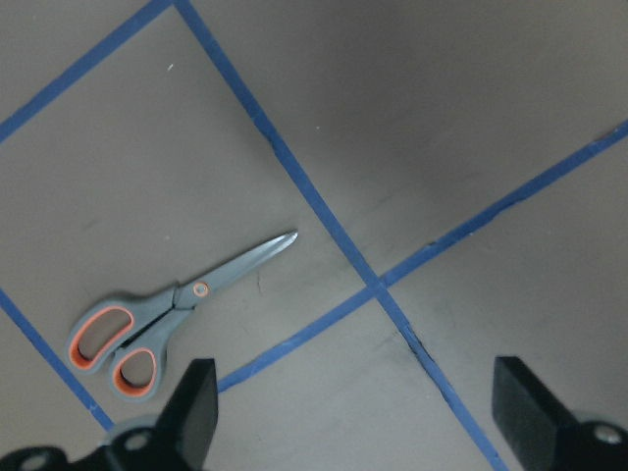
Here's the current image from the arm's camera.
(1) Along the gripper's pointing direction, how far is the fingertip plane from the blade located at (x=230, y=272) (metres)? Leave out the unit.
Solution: 0.165
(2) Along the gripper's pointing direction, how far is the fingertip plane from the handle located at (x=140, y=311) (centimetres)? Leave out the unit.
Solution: 16.7
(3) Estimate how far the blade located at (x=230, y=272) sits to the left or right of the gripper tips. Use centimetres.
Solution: left: 7.4
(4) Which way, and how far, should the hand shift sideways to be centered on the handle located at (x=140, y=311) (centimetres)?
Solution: left: 14.0
